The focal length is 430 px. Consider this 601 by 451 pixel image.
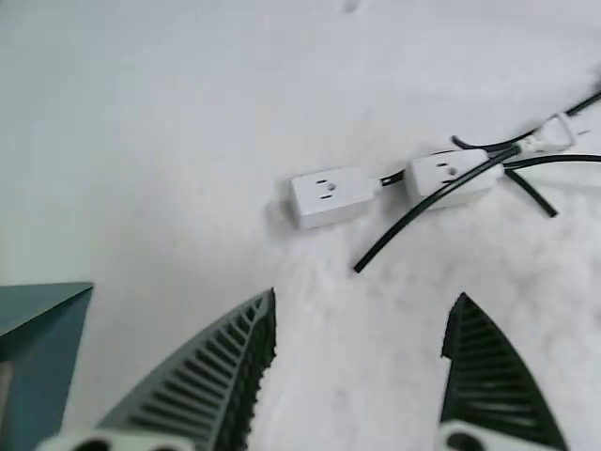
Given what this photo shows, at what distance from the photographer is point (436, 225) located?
9.36 inches

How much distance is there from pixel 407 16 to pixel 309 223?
0.157 m

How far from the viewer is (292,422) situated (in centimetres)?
21.4

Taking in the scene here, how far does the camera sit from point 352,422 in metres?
0.211

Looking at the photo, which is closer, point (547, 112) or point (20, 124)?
point (547, 112)

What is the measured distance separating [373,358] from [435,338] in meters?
0.033

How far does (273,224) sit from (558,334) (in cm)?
15.7

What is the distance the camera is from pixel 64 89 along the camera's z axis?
30.3 centimetres

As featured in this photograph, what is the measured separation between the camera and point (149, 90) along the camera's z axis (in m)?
0.293

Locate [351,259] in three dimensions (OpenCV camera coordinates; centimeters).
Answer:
(3.4, 2.2, 23.7)

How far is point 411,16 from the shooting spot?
28.4 centimetres

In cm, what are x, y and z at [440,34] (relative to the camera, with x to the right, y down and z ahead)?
(9.6, -12.0, 27.7)

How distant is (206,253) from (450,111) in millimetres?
169

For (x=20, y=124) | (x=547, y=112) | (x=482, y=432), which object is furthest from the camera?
(x=20, y=124)

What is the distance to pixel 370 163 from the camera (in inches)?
10.02

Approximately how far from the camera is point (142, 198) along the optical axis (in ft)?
0.872

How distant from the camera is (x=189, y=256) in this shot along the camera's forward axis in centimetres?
24.9

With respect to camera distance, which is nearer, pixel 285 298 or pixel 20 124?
pixel 285 298

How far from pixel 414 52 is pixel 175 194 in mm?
177

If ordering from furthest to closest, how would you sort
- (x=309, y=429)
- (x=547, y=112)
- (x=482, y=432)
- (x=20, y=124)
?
1. (x=20, y=124)
2. (x=547, y=112)
3. (x=309, y=429)
4. (x=482, y=432)

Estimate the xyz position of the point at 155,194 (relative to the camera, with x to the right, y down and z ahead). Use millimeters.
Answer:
(-84, -16, 266)

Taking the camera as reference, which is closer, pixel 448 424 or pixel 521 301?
pixel 448 424

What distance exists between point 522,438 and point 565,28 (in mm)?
279
